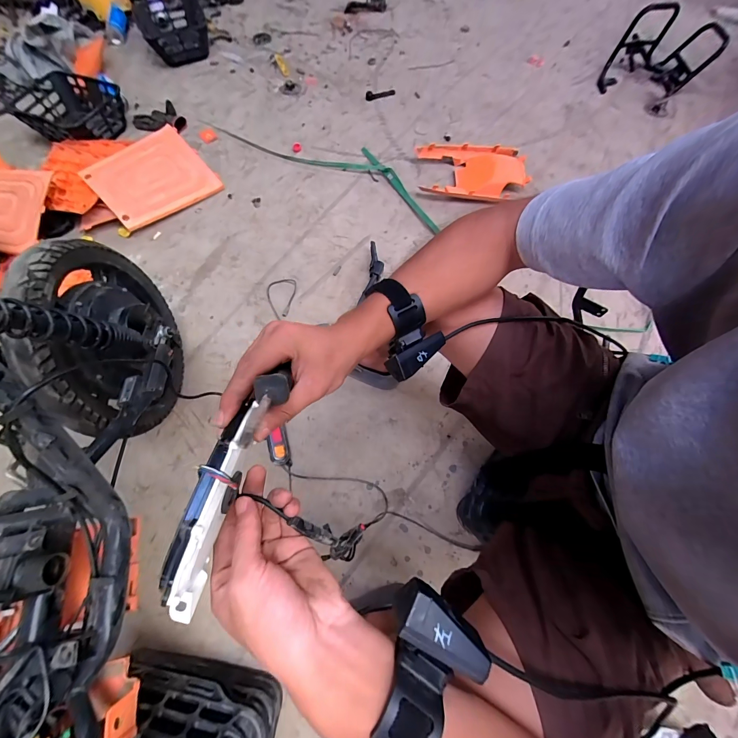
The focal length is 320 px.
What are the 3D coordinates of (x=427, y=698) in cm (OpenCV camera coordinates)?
(3.7, 20.9, 20.3)

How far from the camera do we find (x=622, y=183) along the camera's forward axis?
0.25 metres

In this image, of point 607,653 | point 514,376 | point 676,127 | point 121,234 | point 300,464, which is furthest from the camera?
point 676,127

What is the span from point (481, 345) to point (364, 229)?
2.544 feet

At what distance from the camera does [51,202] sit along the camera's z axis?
0.96m

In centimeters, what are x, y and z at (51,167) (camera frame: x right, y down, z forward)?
(-102.7, -65.2, 103.1)

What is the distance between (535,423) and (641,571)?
0.582 ft

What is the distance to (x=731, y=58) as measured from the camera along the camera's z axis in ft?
4.48

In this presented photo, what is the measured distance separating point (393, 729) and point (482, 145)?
5.008ft

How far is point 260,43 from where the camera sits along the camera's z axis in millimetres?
1446

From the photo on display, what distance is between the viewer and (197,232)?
3.334 ft

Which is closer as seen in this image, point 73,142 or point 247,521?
point 247,521

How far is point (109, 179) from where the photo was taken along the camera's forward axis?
970 millimetres

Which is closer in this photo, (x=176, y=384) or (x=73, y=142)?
(x=176, y=384)

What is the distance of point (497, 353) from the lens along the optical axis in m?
0.40

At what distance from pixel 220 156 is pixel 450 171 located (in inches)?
32.81

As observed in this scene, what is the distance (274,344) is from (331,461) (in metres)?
0.55

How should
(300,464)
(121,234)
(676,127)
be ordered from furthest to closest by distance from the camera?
(676,127) → (121,234) → (300,464)

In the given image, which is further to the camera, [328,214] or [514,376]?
[328,214]

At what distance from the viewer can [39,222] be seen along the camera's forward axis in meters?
0.93

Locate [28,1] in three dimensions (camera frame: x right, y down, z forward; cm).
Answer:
(-158.6, -171.3, 148.5)

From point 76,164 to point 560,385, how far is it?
4.899ft

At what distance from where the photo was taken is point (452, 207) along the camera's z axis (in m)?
1.07
